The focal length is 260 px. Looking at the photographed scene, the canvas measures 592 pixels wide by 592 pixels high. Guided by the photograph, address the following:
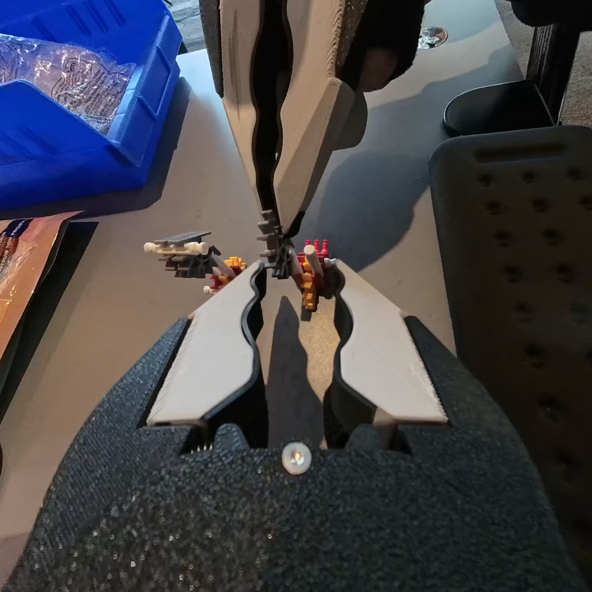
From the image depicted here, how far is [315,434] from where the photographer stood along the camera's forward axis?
0.148m

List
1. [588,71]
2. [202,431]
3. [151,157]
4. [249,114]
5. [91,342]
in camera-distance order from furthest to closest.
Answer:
[588,71]
[151,157]
[91,342]
[249,114]
[202,431]

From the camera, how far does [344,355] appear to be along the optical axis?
0.078m

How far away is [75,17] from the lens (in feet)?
0.933

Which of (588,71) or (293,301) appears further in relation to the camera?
(588,71)

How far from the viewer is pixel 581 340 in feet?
0.388

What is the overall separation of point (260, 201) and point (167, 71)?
0.873 ft

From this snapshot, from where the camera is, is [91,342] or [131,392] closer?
[131,392]

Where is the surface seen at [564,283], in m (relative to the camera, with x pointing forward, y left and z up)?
(0.128, -0.135, 0.007)

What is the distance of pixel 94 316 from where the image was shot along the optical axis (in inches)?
8.48

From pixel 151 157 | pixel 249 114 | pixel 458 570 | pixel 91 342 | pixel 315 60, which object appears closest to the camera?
pixel 458 570

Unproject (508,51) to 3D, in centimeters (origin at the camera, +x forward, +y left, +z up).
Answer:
(21.8, -18.5, 21.2)

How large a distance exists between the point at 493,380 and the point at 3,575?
0.294m

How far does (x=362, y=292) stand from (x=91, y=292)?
0.765 feet

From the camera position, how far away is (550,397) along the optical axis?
11.3 centimetres

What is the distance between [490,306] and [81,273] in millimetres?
310

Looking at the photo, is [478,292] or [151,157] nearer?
[478,292]

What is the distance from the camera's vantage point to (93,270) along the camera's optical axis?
23.4 cm

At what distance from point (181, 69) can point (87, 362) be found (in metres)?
0.361

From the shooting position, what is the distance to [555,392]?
114 mm

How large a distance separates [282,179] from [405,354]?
0.085 meters

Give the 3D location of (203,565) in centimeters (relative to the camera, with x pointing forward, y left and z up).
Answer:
(4.0, 1.4, -4.0)

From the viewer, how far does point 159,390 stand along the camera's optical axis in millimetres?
70
